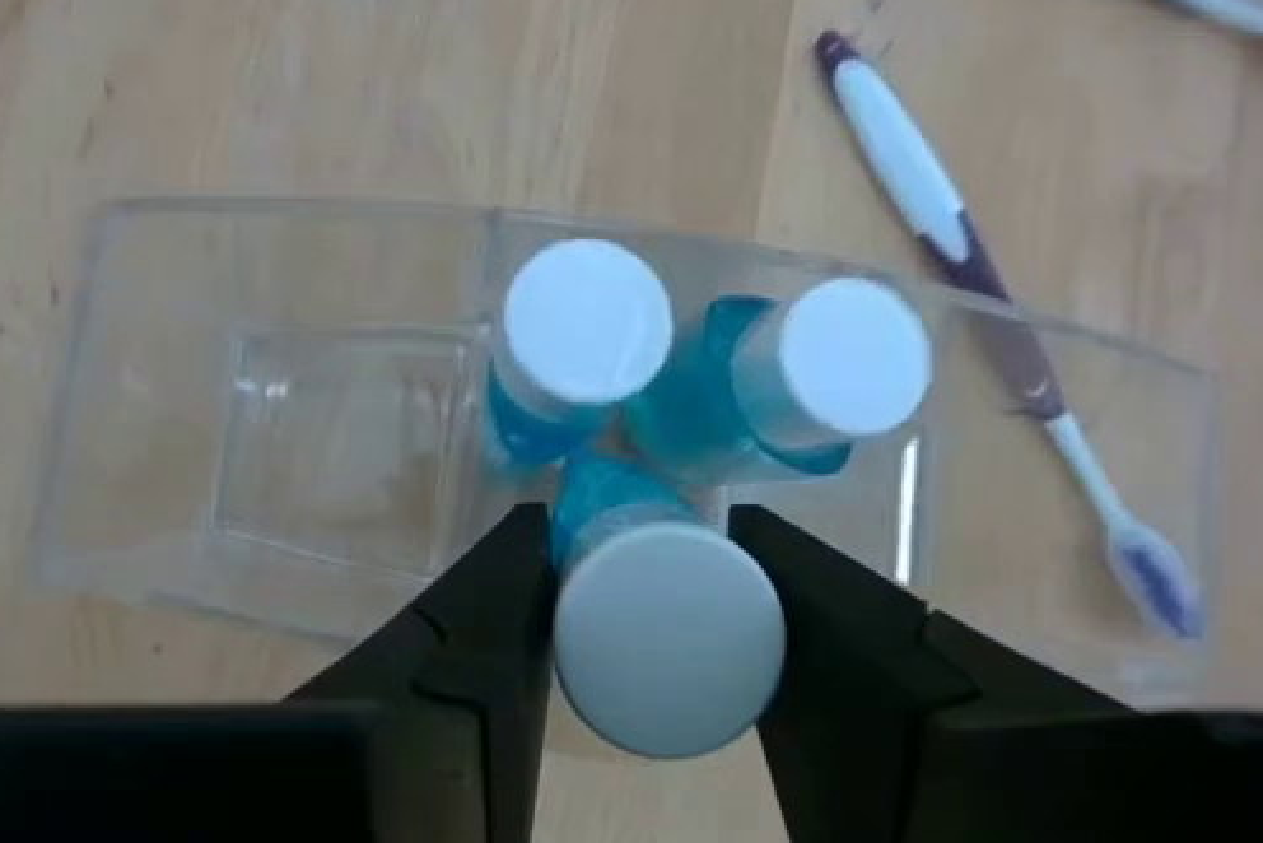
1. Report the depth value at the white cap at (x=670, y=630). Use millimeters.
From the lens, the white cap at (x=670, y=630) is about 77 millimeters away.
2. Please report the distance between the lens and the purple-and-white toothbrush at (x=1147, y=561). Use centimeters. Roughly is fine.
The estimated depth of the purple-and-white toothbrush at (x=1147, y=561) from the camera is 21 centimeters.
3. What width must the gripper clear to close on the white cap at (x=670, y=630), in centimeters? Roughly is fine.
The breadth of the white cap at (x=670, y=630) is about 2 centimeters.
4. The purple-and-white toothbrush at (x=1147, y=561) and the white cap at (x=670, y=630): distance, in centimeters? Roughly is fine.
As the crow flies, the purple-and-white toothbrush at (x=1147, y=561) to the white cap at (x=670, y=630) is 20 centimeters.
